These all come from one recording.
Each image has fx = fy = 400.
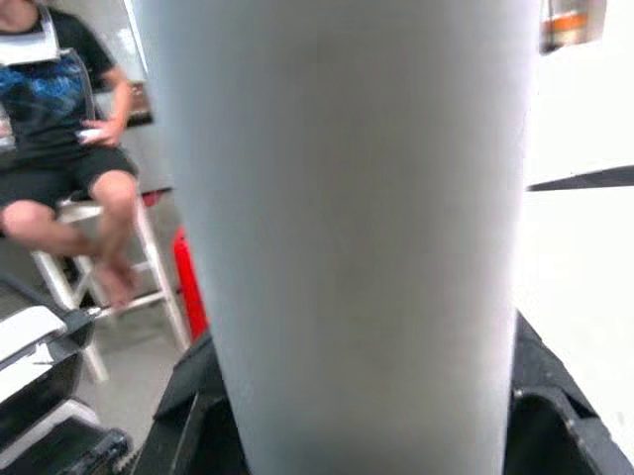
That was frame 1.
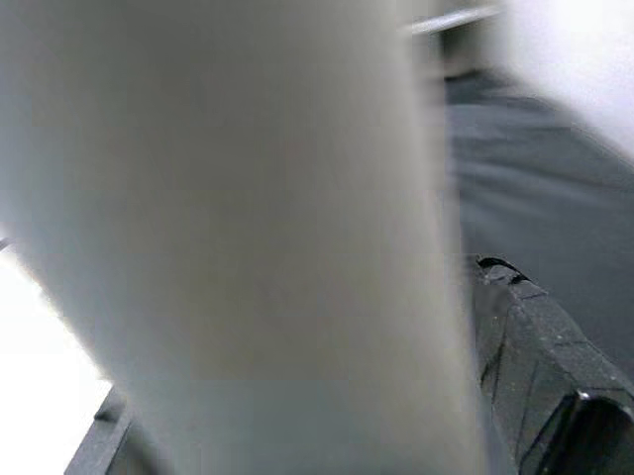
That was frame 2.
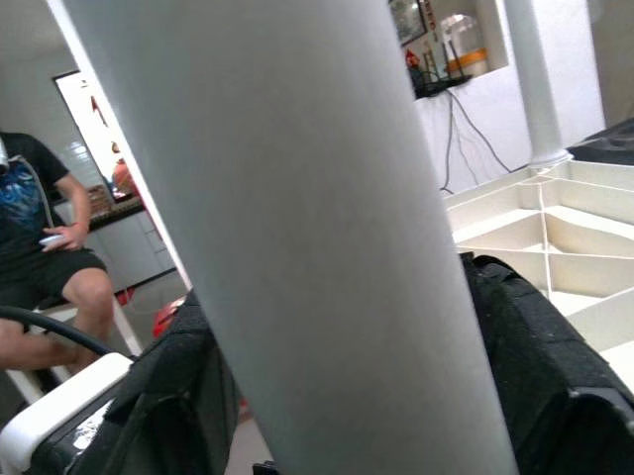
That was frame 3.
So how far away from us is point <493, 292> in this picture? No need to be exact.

0.08 meters

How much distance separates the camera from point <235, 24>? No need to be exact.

0.04 meters

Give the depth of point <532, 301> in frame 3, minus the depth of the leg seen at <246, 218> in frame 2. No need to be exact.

0.03 meters

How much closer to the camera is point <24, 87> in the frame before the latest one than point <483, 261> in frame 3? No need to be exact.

0.06 meters

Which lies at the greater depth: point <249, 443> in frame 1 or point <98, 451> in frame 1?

Point <98, 451> in frame 1

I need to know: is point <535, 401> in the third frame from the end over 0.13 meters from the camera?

No

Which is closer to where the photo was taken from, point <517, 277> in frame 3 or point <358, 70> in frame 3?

Point <358, 70> in frame 3

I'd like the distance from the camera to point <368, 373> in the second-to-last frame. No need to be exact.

0.05 meters

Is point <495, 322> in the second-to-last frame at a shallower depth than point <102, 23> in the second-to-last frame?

No

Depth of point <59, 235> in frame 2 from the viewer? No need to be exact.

0.04 meters

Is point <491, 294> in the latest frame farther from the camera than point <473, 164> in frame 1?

Yes

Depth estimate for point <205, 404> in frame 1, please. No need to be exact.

0.06 meters

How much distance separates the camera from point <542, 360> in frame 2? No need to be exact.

0.06 meters

